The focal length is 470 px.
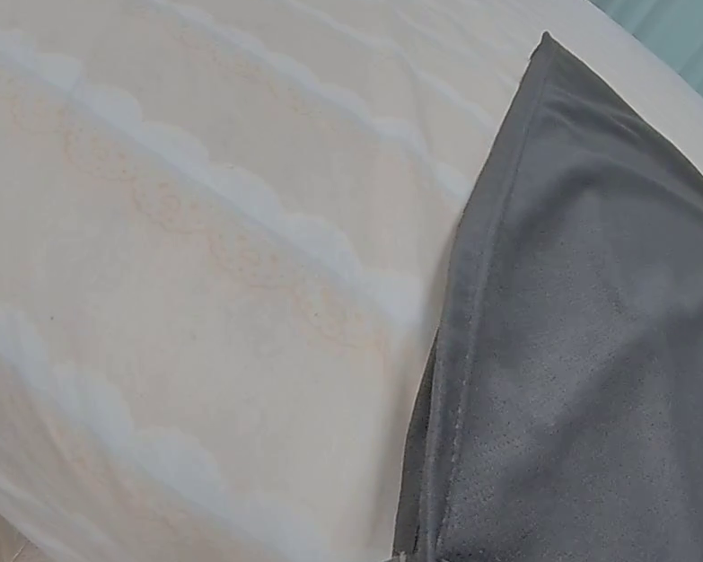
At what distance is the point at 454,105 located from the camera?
0.795 ft

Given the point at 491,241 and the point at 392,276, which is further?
the point at 491,241

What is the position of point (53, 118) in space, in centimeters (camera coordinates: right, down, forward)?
(-9.9, -5.4, 14.0)

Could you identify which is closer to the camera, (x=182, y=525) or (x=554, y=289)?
(x=182, y=525)

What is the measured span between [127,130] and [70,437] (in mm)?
96

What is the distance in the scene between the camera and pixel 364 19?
0.902ft

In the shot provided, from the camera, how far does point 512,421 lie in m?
0.127

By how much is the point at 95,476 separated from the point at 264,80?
15.7 cm

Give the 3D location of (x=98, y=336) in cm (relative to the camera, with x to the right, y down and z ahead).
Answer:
(-6.6, 1.3, 11.5)

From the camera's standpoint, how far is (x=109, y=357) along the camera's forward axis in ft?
0.372

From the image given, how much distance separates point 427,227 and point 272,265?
0.205ft

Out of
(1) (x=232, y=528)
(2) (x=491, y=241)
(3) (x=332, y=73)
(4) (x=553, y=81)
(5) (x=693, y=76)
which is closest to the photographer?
(1) (x=232, y=528)

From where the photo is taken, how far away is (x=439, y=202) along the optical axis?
0.182 m

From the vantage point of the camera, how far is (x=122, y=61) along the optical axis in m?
0.166

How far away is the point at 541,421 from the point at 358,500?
6.3cm

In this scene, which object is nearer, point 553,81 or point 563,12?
point 553,81

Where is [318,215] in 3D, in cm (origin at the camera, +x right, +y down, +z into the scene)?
(-1.1, -2.1, 15.3)

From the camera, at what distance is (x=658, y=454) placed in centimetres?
14.3

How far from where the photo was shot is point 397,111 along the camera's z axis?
8.34 inches

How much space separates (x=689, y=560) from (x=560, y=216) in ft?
0.516

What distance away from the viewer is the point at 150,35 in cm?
18.3

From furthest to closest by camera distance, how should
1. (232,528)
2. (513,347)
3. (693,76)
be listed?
(693,76), (513,347), (232,528)
